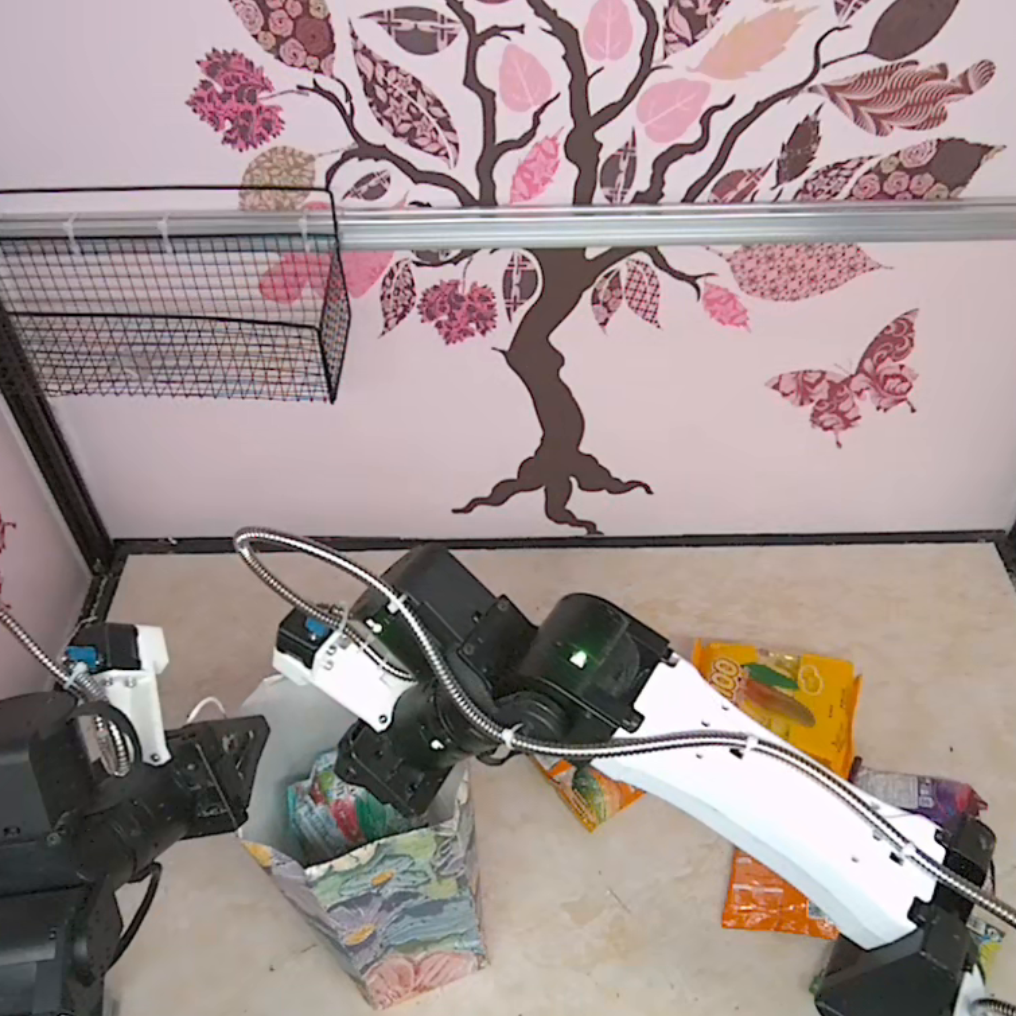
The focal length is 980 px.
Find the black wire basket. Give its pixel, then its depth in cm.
(66, 287), 95.6 cm
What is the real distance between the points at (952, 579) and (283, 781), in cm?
84.4
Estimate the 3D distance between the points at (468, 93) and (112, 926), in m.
0.744
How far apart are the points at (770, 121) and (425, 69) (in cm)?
31.4
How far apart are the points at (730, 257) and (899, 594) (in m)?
0.455
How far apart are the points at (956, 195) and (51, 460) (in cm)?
99.8
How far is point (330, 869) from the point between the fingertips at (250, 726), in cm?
12.0
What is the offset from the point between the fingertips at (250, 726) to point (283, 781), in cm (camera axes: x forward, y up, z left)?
12.6, -5.9, 0.8
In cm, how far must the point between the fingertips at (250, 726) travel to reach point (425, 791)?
15.7
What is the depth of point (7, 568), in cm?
105.6
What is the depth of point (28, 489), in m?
1.114
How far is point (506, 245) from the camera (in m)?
0.987
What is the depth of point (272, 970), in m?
0.888
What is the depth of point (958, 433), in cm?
119.1
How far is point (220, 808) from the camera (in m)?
0.605
